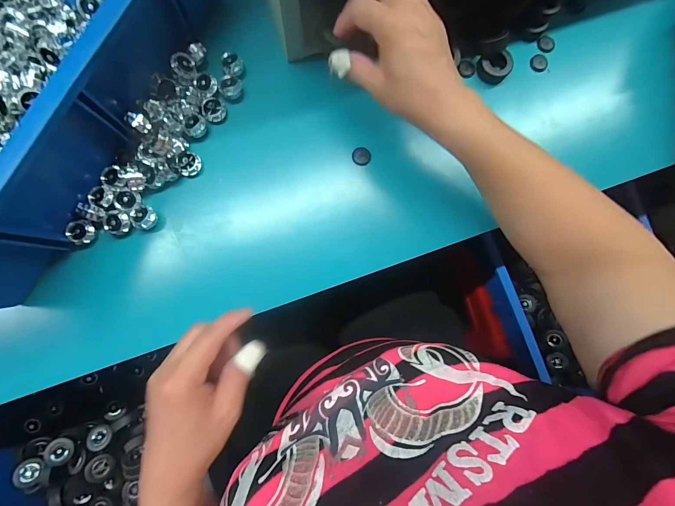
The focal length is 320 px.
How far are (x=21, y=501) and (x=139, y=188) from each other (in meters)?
0.538

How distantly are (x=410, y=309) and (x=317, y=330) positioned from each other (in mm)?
163

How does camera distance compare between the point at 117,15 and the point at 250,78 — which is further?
the point at 250,78

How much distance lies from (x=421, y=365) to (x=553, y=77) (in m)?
0.396

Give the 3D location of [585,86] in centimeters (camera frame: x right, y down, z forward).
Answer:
(31.0, -20.8, 40.5)

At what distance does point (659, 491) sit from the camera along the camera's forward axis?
14.2 centimetres

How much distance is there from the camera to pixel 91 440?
489 mm

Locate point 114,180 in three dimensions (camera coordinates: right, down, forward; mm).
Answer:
(-229, -74, 330)

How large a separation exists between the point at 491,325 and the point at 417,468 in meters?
0.518

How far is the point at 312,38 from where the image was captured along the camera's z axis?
378mm

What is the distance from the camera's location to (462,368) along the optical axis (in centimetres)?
24.9

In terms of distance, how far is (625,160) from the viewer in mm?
394

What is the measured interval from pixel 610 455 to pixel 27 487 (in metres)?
0.710

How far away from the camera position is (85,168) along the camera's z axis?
0.330 m

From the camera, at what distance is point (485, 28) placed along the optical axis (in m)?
0.373

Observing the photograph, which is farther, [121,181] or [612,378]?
[121,181]

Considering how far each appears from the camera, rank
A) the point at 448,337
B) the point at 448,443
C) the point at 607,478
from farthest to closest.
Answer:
the point at 448,337 → the point at 448,443 → the point at 607,478

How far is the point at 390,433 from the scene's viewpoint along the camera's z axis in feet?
0.719

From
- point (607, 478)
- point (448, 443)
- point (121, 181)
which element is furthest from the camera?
point (121, 181)

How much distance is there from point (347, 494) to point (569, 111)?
18.64 inches

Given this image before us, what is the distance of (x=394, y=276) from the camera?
57.9 centimetres

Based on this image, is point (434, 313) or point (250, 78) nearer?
point (250, 78)

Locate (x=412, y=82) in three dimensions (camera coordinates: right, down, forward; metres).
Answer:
(0.061, -0.137, 0.261)
